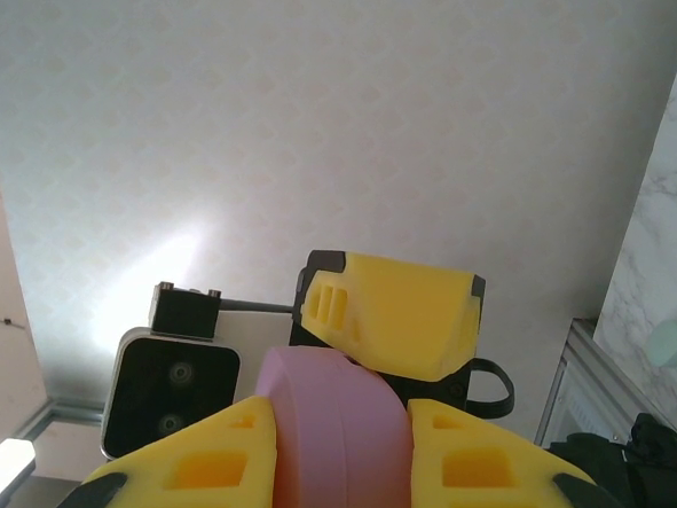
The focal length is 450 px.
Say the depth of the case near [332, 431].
74 millimeters

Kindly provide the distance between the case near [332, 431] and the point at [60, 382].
906 millimeters

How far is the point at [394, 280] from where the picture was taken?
105 millimeters

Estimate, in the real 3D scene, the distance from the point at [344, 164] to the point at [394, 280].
574 millimeters

